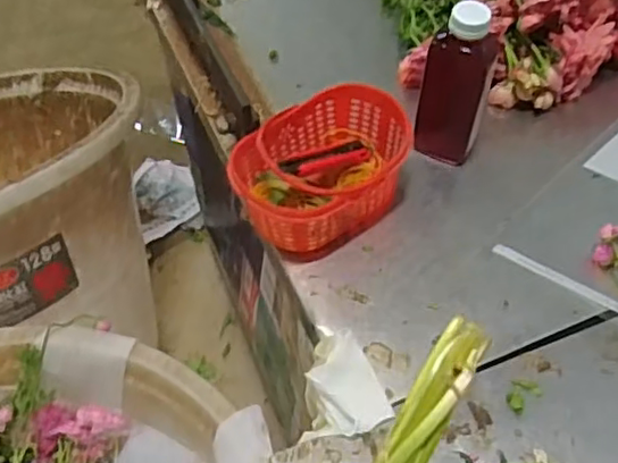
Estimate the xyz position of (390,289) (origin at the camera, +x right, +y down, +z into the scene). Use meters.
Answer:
(0.086, 0.062, 0.752)

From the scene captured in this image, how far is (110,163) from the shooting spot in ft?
3.59

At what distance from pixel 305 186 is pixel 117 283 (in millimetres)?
513

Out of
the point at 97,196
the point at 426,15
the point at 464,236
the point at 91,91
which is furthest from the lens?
the point at 91,91

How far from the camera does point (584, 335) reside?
2.353 feet

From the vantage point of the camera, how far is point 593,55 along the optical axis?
89.0 centimetres

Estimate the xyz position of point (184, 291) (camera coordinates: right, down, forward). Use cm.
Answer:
(-29.1, 13.9, 165.9)

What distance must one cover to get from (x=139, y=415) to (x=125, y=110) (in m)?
0.46

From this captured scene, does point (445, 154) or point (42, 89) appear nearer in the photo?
point (445, 154)

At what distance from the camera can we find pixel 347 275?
760 millimetres

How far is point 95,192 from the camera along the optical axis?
1060mm

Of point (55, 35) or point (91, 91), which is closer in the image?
point (91, 91)

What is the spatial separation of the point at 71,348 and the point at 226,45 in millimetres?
470

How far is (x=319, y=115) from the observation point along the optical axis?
2.709 ft

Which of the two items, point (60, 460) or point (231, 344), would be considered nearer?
point (60, 460)

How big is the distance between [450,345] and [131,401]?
74.0 centimetres

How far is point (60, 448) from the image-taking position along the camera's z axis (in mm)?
1049

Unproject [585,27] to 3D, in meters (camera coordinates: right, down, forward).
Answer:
(0.360, -0.266, 0.928)

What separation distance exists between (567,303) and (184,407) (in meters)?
0.49

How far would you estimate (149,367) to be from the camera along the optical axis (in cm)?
92.4

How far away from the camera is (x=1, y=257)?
95.2 centimetres

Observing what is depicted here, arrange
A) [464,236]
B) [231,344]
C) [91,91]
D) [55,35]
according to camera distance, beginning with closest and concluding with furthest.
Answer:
1. [464,236]
2. [91,91]
3. [231,344]
4. [55,35]

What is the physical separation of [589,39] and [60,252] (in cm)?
77.7
